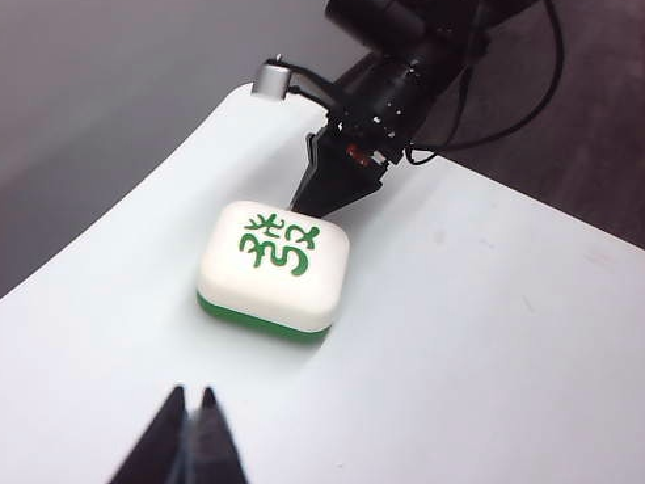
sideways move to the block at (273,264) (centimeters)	right: 2.5
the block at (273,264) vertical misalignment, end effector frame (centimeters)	down: 18.9
